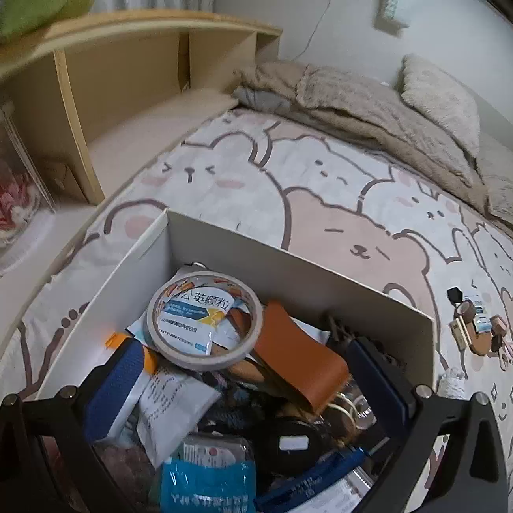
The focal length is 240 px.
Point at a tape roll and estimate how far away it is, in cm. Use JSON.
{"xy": [214, 362], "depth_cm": 15.7}
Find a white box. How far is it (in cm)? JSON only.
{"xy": [308, 289], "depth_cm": 20.2}
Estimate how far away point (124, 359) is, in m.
0.086
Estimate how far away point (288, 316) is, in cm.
20.0
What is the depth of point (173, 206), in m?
0.347
